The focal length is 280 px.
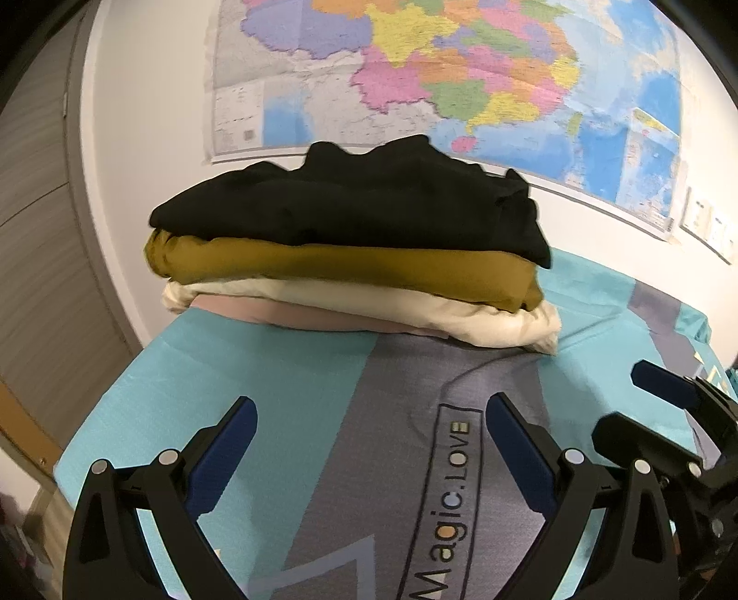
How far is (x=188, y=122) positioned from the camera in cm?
41.2

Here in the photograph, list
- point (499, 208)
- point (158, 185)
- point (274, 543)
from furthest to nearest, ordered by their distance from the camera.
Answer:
point (158, 185), point (499, 208), point (274, 543)

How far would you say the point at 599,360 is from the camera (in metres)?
0.256

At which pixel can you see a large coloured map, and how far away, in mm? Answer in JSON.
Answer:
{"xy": [438, 79], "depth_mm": 295}

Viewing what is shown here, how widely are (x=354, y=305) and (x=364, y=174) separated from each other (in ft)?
0.435

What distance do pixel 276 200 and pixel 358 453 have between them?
21.6cm

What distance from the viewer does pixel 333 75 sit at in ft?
1.063

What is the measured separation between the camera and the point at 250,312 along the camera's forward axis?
271 mm

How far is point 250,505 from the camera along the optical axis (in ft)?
0.463

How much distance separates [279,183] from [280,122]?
10.27 inches

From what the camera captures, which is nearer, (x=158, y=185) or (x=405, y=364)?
(x=405, y=364)

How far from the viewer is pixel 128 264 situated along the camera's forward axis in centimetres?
76.8

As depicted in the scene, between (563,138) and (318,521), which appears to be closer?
(318,521)

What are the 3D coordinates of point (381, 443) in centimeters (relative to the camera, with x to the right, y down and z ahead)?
(0.8, 9.1, 18.8)

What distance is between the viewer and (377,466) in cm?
17.3

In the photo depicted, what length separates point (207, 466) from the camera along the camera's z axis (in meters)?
0.065

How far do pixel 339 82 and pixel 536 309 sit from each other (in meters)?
0.420

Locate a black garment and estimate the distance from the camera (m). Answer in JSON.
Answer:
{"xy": [351, 203], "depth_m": 0.216}

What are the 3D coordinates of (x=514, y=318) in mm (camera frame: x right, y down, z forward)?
(134, 3, 241)
